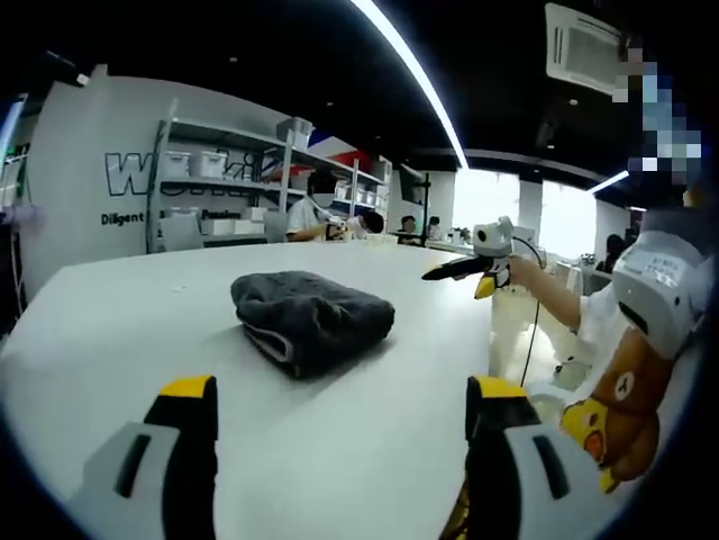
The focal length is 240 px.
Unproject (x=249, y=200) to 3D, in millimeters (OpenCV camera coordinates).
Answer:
(-1304, -893, 2674)

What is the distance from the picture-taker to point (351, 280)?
68.7cm

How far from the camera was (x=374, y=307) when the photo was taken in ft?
1.006

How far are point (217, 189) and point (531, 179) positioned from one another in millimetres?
6425

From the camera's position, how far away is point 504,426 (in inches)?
2.27

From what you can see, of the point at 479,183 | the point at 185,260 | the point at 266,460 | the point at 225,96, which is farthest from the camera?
the point at 479,183

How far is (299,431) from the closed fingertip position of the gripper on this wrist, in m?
0.105

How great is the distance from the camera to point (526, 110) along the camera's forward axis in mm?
2250

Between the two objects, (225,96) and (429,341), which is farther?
(225,96)

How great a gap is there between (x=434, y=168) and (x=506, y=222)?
6003 mm

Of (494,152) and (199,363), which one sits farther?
(494,152)

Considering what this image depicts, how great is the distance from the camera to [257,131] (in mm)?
2657

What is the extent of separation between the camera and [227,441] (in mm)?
135

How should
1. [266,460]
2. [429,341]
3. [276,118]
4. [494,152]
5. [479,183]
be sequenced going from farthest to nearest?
[479,183], [494,152], [276,118], [429,341], [266,460]

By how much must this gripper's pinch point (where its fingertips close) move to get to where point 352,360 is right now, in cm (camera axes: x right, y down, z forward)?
(0.0, 6.3, 16.4)

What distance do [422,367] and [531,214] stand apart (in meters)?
6.140

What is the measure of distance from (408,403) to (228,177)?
10.399ft

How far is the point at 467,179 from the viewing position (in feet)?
16.883

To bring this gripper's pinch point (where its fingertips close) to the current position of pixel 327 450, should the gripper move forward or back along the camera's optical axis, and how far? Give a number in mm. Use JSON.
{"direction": "forward", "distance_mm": 25}

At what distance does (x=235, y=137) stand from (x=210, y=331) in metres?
2.590

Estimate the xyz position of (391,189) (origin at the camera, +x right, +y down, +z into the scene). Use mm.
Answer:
(934, -2044, 5573)

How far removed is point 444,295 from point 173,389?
2.079 ft

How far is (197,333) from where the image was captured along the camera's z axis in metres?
0.290

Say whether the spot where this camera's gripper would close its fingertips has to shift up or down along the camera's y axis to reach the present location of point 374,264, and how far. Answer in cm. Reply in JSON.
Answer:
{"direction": "up", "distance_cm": 8.0}

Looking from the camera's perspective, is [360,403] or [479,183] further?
[479,183]

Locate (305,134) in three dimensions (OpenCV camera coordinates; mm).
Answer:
(-667, -1876, 2791)

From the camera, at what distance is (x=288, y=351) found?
22.1 centimetres
